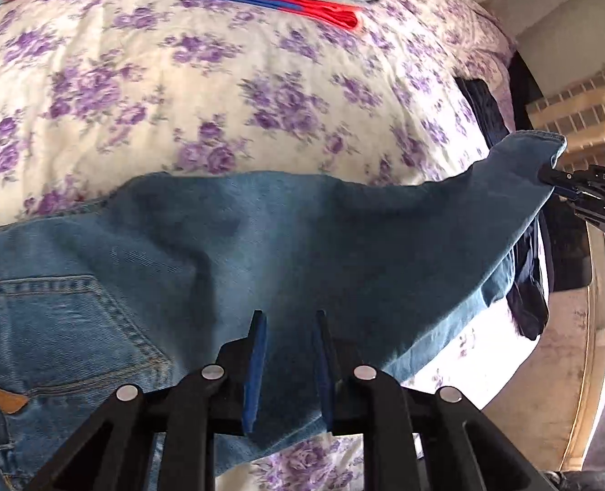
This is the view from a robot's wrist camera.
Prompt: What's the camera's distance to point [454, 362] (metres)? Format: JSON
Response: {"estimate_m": 0.274}

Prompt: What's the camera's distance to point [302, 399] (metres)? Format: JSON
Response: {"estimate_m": 0.130}

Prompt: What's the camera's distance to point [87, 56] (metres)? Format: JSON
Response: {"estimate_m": 0.130}

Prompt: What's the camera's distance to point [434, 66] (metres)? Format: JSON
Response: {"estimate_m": 0.426}

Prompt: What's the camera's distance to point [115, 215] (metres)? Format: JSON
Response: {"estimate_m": 0.127}

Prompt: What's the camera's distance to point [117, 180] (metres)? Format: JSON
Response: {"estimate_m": 0.140}

